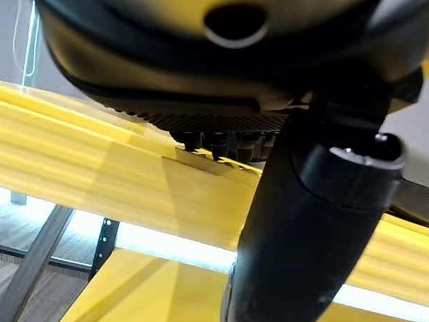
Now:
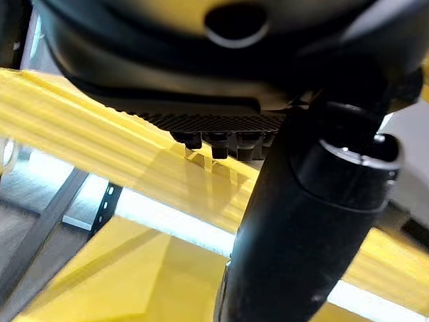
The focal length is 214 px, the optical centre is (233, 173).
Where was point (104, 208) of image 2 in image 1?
[103, 242]
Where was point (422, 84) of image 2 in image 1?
on the gripper
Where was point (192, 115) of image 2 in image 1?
on the gripper
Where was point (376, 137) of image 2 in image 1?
on the gripper
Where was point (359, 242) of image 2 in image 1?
on the gripper
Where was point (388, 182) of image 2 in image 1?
on the gripper
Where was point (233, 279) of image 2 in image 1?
on the gripper
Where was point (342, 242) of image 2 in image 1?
on the gripper
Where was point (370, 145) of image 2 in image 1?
on the gripper
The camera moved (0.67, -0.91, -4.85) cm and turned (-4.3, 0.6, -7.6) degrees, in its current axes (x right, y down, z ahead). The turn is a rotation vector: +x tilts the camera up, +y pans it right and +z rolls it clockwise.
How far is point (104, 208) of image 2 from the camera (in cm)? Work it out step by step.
Match in image 1: (103, 242)
Lens distortion: small
Without the rotation = (103, 242) rotated by (4.3, -0.6, 7.6) degrees = (95, 208)
Parallax in x = 95 - 104 = -9 px, too small to triangulate
Estimated depth ~ 77.6 cm
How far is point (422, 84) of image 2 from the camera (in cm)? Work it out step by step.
Match in image 1: it moves with the camera, so can't triangulate
Estimated depth ~ 6.0 cm
